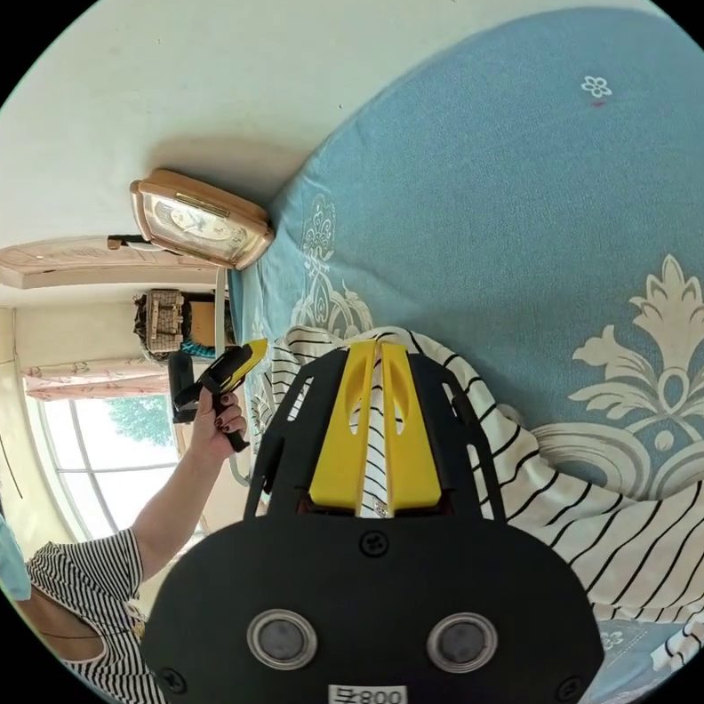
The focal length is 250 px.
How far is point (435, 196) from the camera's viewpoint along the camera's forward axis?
17.8 centimetres

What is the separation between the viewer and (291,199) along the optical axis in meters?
0.425

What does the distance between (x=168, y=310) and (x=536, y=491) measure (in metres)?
2.163

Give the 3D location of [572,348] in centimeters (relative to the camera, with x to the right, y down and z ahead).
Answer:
(12.7, -0.3, 10.8)

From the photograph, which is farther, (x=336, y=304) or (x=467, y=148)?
(x=336, y=304)

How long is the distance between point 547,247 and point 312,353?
12.78 inches

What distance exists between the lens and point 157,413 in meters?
2.234

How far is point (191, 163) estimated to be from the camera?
327 millimetres

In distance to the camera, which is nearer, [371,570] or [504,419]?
[371,570]

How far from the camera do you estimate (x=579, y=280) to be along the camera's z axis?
101 millimetres

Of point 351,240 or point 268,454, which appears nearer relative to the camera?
point 268,454

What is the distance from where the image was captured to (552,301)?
0.382 ft

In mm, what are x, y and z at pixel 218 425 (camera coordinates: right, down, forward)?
(-190, 101, 317)

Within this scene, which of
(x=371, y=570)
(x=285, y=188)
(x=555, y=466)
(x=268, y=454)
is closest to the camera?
(x=371, y=570)

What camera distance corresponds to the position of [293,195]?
41.3cm

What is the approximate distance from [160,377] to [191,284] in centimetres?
122.6

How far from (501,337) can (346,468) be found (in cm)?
13.6

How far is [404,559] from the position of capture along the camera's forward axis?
41 mm

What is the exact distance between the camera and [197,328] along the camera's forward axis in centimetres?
183.7

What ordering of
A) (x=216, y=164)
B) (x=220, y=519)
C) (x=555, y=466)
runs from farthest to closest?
(x=220, y=519) → (x=216, y=164) → (x=555, y=466)

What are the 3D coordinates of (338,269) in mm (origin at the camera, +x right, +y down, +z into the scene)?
(-18, -101, 299)

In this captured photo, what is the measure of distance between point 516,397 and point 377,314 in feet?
0.501

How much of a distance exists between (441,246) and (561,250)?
0.304 feet
